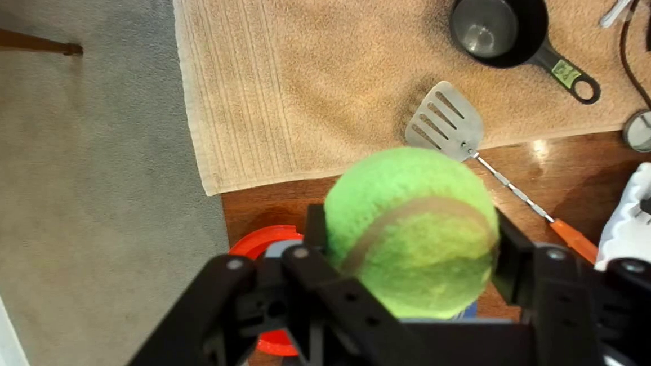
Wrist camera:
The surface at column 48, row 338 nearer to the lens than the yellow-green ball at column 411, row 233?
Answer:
no
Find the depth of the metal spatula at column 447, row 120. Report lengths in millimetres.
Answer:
422 millimetres
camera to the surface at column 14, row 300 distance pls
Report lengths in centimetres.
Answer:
140.9 centimetres
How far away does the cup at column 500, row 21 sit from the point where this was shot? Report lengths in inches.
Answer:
16.2 inches
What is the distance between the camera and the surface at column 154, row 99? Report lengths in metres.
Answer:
1.253 metres
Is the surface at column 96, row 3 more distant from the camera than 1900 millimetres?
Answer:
no
